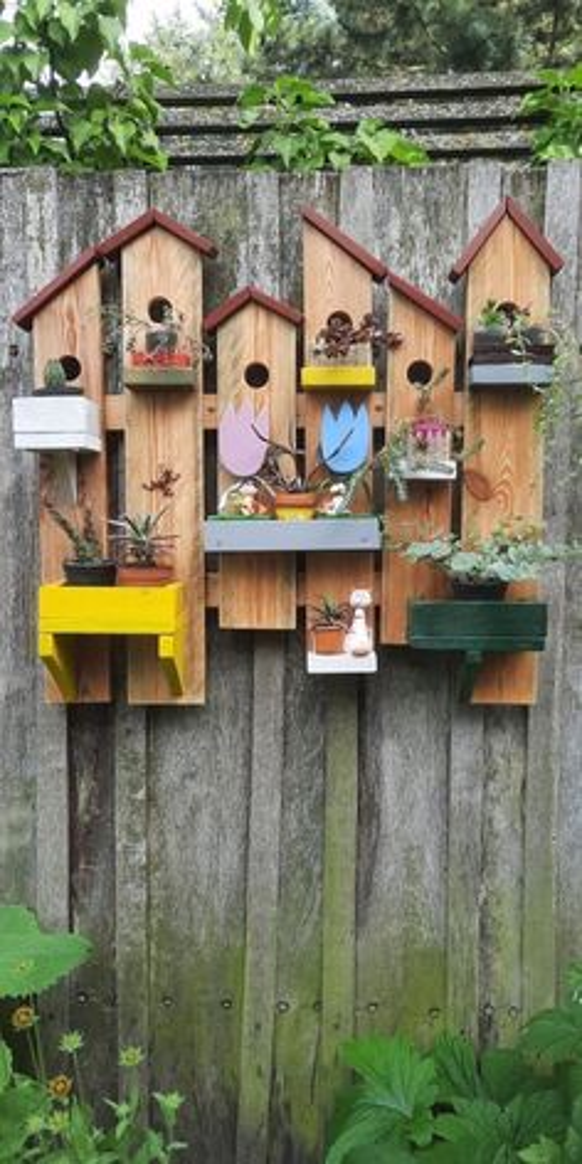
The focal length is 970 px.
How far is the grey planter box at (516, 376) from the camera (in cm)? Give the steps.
Opposite edges: (468, 372), (553, 374)
Actual size ≈ 16.7 cm
Apparent size = sqrt((553 - 468)^2 + (374 - 372)^2) = 85 px
Distance from the camera = focal length * actual size / apparent size = 970 * 16.7 / 85 = 190.6 cm
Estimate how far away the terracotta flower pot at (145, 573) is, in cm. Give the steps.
Opposite edges: (116, 575), (173, 575)
Actual size ≈ 11.6 cm
Apparent size = 173 - 116 = 57 px
Distance from the camera = focal length * actual size / apparent size = 970 * 11.6 / 57 = 197.4 cm
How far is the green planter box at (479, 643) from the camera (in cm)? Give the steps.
Opposite edges: (407, 643), (545, 643)
Actual size ≈ 27.5 cm
Apparent size = 545 - 407 = 138 px
Distance from the camera = focal length * actual size / apparent size = 970 * 27.5 / 138 = 193.3 cm
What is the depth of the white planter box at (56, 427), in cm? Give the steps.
Opposite edges: (12, 423), (100, 423)
Actual size ≈ 17.9 cm
Apparent size = 100 - 12 = 88 px
Distance from the camera = focal length * actual size / apparent size = 970 * 17.9 / 88 = 197.3 cm
